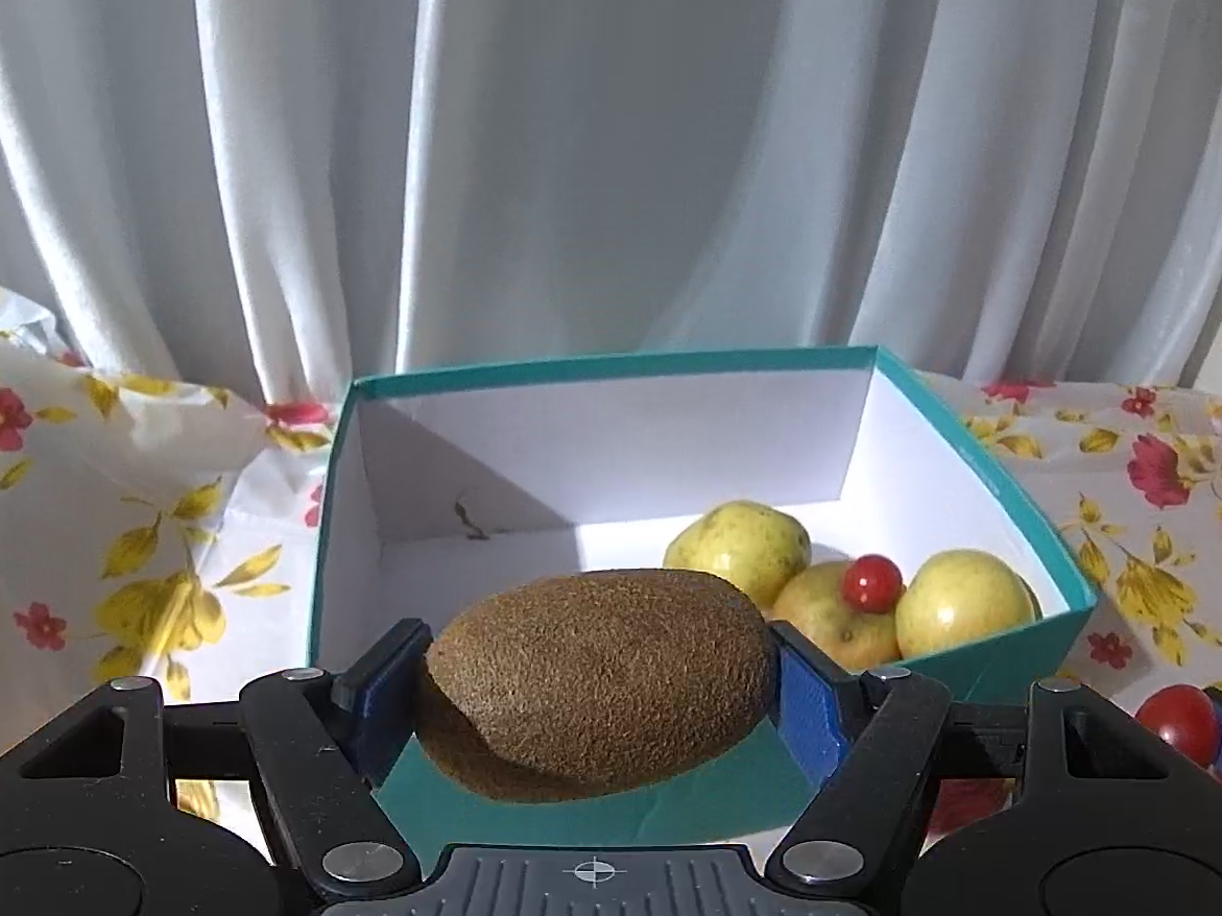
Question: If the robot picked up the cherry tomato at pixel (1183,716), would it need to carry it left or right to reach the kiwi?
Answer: left

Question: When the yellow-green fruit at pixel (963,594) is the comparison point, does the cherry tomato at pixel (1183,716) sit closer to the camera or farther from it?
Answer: closer

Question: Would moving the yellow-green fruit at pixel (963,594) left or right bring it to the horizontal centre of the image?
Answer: left

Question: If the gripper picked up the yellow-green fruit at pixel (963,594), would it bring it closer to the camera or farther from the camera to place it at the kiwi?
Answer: closer

